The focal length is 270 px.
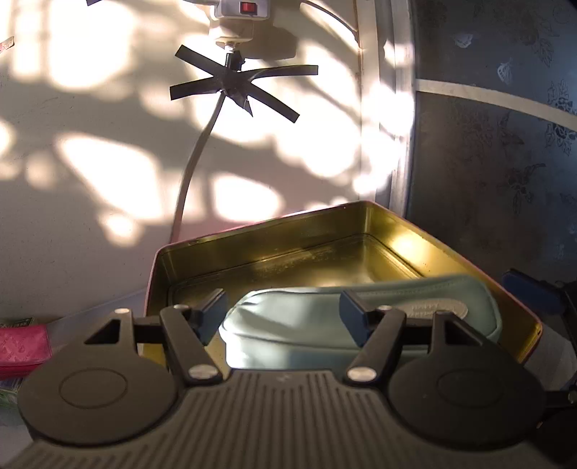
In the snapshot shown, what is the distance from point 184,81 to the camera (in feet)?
0.924

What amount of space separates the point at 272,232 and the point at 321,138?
194 millimetres

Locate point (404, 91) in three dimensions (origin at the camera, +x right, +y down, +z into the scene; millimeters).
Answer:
(219, -254, 398)

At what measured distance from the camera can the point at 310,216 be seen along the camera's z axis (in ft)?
1.187

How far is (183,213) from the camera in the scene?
353 millimetres

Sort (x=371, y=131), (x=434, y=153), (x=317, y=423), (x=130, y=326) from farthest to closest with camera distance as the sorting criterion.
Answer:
1. (x=371, y=131)
2. (x=434, y=153)
3. (x=130, y=326)
4. (x=317, y=423)

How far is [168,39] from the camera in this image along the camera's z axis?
0.245 m

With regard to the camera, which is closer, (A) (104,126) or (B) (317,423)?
(B) (317,423)

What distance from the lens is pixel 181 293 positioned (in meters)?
0.324

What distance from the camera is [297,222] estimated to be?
1.183ft

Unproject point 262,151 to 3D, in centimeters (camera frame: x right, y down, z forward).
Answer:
(-2.9, -12.0, 38.3)

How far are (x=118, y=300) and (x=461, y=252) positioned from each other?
576 millimetres

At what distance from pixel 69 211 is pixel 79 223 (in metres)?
0.021

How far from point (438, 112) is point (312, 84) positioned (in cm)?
22.2

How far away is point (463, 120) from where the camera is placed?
0.335 meters

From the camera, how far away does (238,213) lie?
1.315 ft

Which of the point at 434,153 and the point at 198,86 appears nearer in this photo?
the point at 198,86

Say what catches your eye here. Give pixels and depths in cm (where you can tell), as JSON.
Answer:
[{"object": "pink wallet", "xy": [22, 346]}, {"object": "open pink biscuit tin", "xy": [271, 244], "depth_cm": 36.3}, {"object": "dark patterned panel", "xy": [505, 181], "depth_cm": 30.7}, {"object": "teal zip pouch", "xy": [305, 325]}]
